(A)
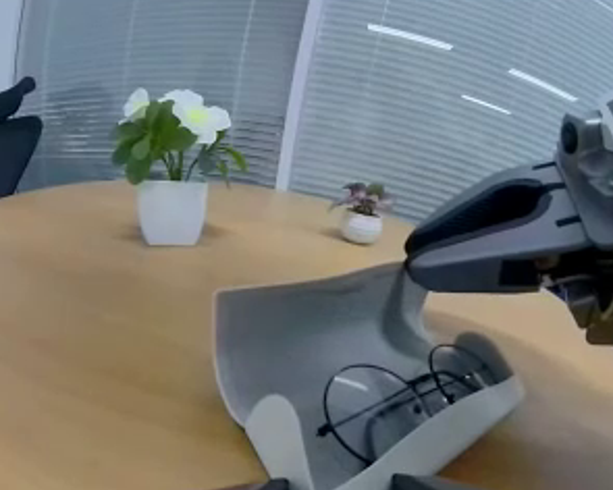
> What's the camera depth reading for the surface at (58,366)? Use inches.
about 5.6 inches
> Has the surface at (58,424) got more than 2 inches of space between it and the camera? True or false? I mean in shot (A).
true
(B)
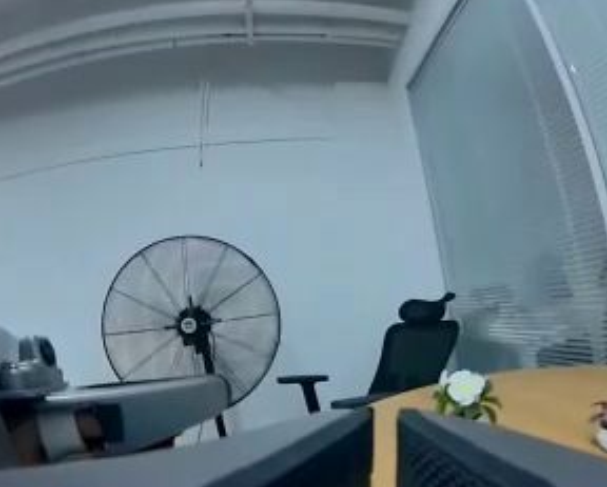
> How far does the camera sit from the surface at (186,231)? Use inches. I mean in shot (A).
about 12.9 inches
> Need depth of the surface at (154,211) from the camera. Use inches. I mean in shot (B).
about 79.0 inches
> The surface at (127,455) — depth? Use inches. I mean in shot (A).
about 4.0 inches
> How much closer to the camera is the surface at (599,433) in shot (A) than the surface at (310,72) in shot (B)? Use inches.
82.9 inches
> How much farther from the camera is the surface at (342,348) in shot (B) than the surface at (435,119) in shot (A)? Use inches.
38.1 inches
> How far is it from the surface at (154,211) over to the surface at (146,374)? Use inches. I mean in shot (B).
about 40.0 inches
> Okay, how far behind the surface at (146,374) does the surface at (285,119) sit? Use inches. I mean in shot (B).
about 30.4 inches
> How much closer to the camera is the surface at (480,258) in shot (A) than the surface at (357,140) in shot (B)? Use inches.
76.2 inches
